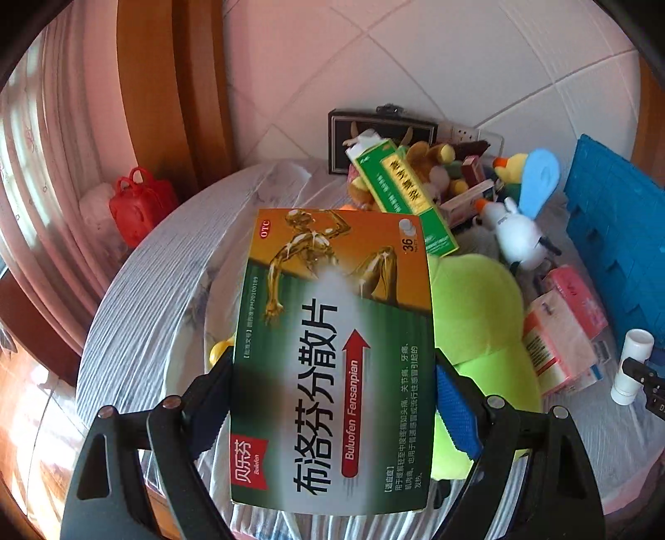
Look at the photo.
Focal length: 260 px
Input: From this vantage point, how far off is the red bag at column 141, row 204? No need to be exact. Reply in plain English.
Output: That's 58 cm.
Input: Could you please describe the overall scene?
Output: A robotic or hand-held gripper is holding a printed carton in front of a rounded table covered with a pale cloth. Plush toys, small boxes and a blue container are gathered on the right side of the table. A pink curtain hangs on the left, and a pale wall with diagonal lines stands behind the table.
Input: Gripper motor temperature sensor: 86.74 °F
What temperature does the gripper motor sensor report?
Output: 86.74 °F
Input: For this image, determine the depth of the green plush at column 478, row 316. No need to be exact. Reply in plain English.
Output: 16 cm or so.
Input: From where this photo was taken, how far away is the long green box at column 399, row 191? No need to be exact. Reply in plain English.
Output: Depth: 27 cm.
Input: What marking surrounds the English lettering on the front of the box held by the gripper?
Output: The English lettering is set inside a red arrow that points toward the orange end of the box.
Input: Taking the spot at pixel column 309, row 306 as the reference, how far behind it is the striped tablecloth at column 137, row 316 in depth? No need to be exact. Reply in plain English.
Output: Roughly 22 cm farther from the camera.
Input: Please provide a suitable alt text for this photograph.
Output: A black gripper holds a medicine box above a cluttered table with soft toys and assorted packages.
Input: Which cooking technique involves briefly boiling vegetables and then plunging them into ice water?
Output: Blanching
